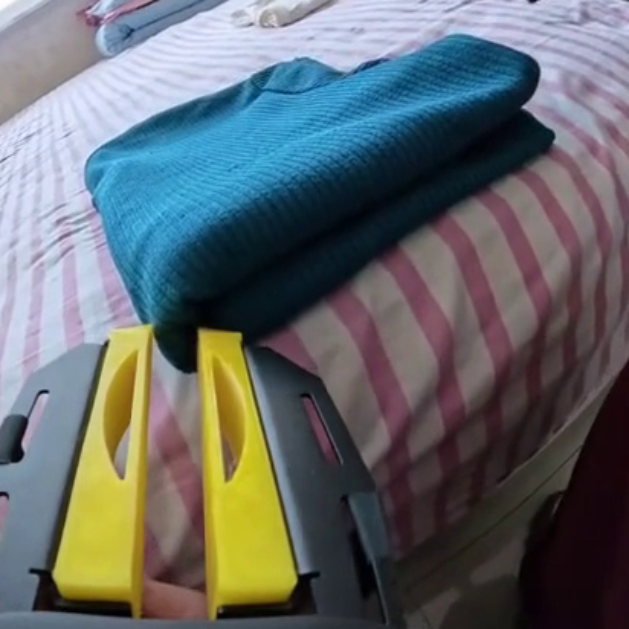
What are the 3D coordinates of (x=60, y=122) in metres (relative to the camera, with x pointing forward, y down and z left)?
(1.206, -0.682, 0.820)

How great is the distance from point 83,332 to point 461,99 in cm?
36.5

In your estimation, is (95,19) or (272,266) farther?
(95,19)

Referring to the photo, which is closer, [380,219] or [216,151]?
[380,219]

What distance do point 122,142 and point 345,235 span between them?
1.421ft

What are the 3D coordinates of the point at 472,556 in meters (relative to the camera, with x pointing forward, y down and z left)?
(0.962, 0.568, -0.428)

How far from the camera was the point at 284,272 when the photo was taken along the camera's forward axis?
294mm

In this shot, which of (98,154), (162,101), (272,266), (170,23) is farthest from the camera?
(170,23)

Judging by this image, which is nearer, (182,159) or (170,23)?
(182,159)

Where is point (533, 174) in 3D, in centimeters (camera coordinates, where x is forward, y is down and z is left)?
(35.7, -11.7, -19.8)

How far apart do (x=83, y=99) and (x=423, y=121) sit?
1.581 meters

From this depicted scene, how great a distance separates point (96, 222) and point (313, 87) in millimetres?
340

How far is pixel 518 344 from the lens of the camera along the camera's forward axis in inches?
13.63

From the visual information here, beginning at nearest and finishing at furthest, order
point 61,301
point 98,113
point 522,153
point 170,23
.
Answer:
point 522,153 → point 61,301 → point 98,113 → point 170,23

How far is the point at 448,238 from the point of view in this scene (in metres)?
0.329

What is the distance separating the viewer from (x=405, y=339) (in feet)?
1.032

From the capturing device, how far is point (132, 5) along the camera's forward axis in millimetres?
1846

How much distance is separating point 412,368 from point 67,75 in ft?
10.046

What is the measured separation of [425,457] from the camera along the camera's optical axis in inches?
13.69

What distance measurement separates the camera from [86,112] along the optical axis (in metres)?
1.156

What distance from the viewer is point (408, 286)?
32.0cm

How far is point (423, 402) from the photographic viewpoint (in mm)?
320

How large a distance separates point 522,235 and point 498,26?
0.467 m
